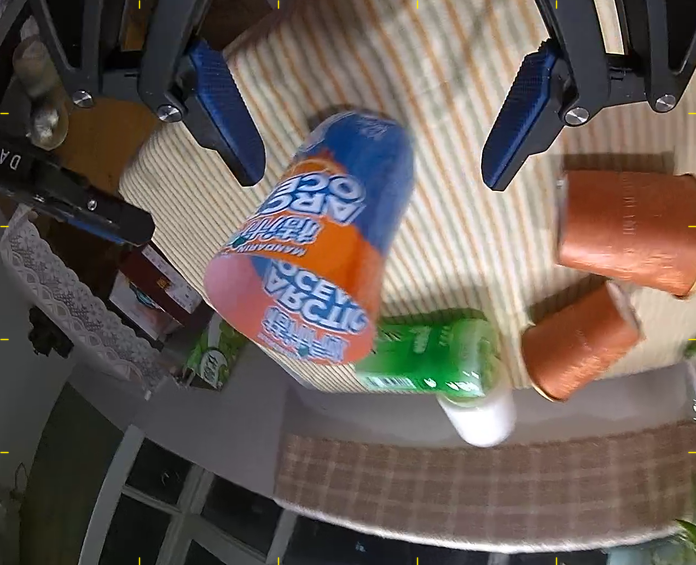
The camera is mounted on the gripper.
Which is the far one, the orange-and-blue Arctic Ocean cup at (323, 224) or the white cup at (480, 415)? The white cup.
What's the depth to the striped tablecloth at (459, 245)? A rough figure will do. About 23 centimeters.
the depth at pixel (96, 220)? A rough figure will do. About 13 centimeters.
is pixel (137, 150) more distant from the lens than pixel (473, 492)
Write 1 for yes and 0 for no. 0
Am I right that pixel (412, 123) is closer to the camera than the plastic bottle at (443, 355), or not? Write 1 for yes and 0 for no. 1
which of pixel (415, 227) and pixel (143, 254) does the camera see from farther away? Pixel (143, 254).
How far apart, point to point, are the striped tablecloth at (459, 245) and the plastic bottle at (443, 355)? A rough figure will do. About 9 centimeters.
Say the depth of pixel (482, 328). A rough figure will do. About 26 centimeters.
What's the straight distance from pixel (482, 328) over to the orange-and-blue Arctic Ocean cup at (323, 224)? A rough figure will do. About 20 centimeters.
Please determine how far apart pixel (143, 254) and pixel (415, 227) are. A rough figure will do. About 62 centimeters.
